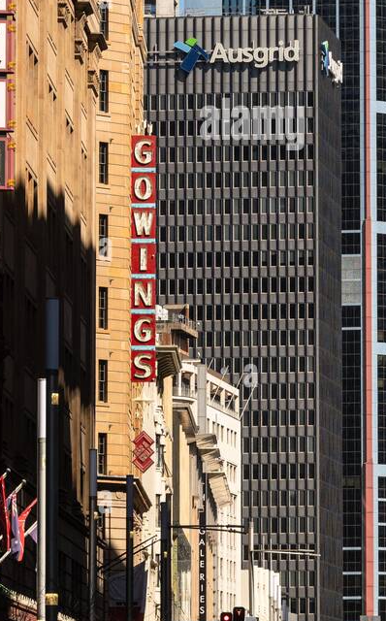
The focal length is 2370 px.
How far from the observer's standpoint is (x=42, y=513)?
70992 mm

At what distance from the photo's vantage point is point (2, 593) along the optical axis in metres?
72.4

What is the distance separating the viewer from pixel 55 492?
196 feet

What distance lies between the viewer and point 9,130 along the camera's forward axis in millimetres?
77462

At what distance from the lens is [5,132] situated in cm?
7741

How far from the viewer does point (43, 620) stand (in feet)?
234

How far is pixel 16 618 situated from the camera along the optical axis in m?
80.1

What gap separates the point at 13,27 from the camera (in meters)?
77.2
